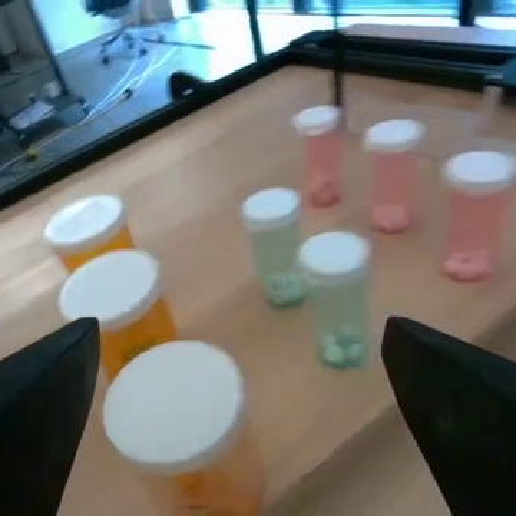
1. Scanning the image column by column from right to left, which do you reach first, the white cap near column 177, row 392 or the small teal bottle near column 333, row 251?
the small teal bottle
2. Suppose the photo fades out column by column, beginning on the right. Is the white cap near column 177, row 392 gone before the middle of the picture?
no
